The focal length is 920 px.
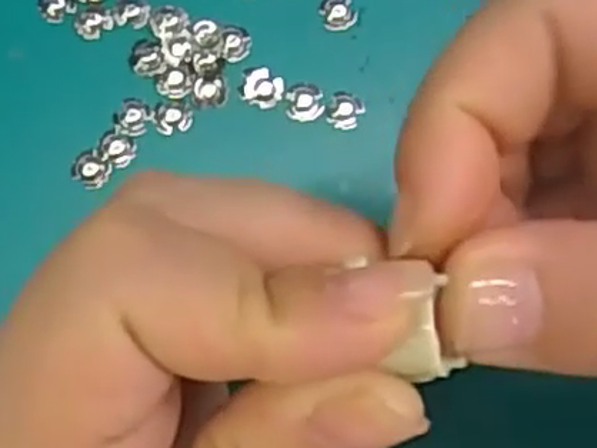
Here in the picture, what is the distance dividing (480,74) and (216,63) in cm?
13.6

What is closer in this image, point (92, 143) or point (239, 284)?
point (239, 284)

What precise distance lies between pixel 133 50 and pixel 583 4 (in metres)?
0.152

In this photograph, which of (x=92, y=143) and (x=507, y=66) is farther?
(x=92, y=143)

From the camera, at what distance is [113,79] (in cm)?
25.2

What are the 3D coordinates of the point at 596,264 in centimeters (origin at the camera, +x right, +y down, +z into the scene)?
(3.9, 0.5, 12.9)

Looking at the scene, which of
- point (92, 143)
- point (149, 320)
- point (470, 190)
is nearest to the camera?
point (149, 320)

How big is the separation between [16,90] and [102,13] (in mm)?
33

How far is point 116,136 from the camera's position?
24.9 centimetres

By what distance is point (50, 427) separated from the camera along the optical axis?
0.369 ft

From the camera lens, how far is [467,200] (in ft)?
0.431

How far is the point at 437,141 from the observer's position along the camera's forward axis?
5.16 inches

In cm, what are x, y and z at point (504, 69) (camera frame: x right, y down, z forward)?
(2.8, -2.1, 13.0)

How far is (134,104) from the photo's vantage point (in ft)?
0.824

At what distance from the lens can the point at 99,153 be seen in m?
0.247

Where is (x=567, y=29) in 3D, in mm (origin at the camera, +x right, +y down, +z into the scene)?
(36, -26, 127)

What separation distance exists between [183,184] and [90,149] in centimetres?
12.1

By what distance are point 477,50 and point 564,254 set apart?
0.030 m

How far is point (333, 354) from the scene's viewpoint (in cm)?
11.9

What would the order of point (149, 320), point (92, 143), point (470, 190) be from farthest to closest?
1. point (92, 143)
2. point (470, 190)
3. point (149, 320)

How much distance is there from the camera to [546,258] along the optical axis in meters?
0.130

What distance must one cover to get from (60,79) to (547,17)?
157 millimetres
